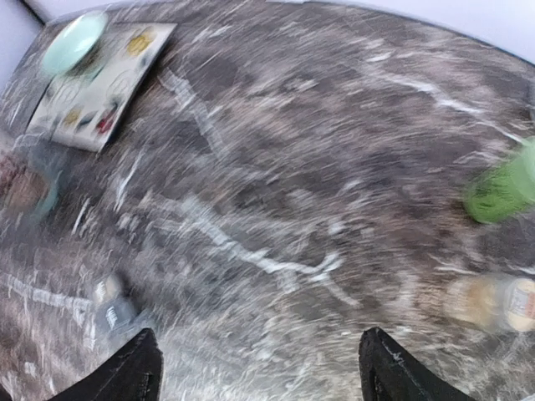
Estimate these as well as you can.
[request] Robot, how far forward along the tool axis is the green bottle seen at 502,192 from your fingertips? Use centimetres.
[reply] 11.0 centimetres
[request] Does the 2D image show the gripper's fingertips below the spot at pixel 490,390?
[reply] no
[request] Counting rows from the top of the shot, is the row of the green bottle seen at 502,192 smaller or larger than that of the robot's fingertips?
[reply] smaller
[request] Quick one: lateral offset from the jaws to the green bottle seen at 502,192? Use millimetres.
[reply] right: 209 millimetres
